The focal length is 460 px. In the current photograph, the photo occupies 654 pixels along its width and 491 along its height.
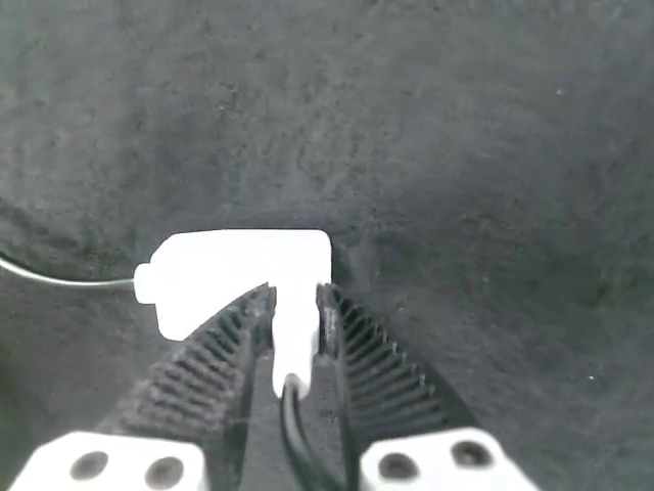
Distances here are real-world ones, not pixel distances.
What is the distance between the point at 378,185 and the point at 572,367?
0.269ft

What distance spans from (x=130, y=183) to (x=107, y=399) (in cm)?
8.1

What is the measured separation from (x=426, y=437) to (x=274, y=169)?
0.258ft

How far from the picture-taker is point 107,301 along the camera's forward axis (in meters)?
0.15

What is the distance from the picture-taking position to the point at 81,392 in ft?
0.54

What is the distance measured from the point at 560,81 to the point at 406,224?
51 millimetres

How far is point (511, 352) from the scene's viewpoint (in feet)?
0.46

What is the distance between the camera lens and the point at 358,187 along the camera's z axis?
0.419 ft

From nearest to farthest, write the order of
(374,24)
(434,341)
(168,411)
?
(168,411)
(374,24)
(434,341)

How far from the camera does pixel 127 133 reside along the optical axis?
0.423 ft

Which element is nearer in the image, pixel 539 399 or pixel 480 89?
pixel 480 89

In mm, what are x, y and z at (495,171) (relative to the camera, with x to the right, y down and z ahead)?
(46, -18, 122)

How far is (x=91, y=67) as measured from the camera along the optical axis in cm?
12.4

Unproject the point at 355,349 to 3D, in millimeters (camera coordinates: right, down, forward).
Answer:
(7, 25, 103)

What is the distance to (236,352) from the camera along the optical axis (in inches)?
3.96

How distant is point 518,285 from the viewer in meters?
0.13

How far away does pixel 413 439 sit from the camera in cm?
7.8

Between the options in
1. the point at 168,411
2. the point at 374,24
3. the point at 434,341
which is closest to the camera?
the point at 168,411

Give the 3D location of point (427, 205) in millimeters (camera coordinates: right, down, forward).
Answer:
(29, -9, 128)

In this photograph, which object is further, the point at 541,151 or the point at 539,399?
the point at 539,399

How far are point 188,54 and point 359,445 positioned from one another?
100 mm

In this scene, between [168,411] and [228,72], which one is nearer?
[168,411]

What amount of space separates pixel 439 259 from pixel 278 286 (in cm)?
4.7
